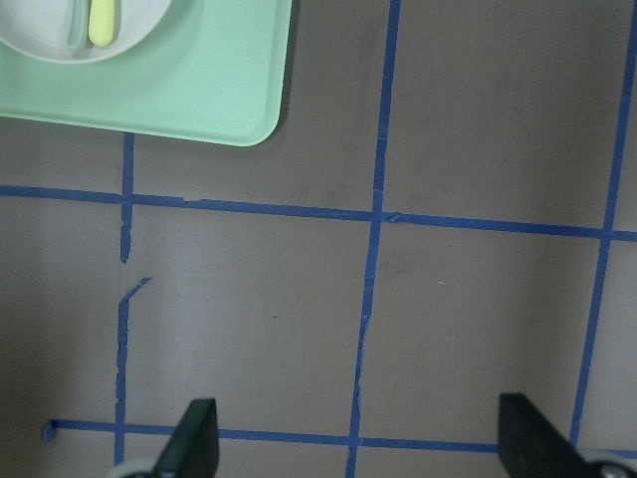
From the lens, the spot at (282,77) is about 43.2 centimeters away.
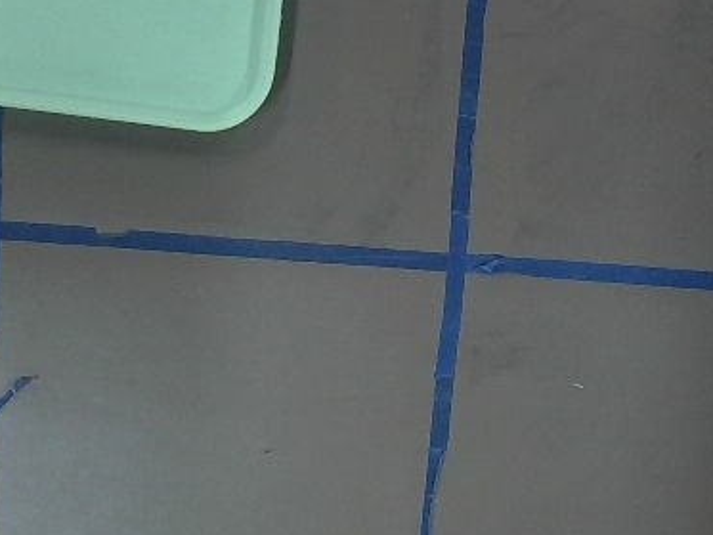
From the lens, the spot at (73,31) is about 45.4 centimeters away.
